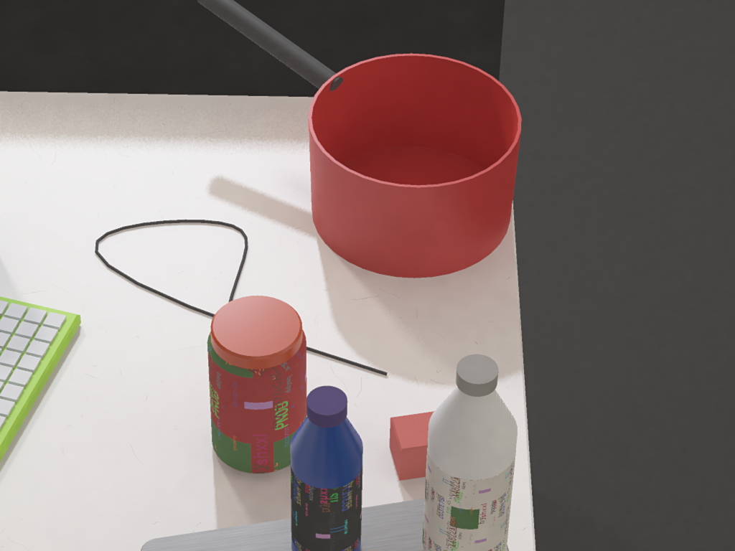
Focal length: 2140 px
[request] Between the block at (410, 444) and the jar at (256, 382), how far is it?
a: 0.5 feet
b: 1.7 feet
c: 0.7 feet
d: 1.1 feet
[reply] a
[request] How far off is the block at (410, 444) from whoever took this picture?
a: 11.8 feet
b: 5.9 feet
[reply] b
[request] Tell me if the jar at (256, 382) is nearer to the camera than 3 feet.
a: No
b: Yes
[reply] a
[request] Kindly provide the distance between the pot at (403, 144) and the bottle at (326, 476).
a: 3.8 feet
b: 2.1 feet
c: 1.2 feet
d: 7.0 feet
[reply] b
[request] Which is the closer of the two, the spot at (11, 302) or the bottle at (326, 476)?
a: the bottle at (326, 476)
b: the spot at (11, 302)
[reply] a
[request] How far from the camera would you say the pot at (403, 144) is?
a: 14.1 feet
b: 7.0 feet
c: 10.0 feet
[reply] b
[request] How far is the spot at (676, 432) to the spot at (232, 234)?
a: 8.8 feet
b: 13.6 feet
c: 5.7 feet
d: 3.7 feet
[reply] d
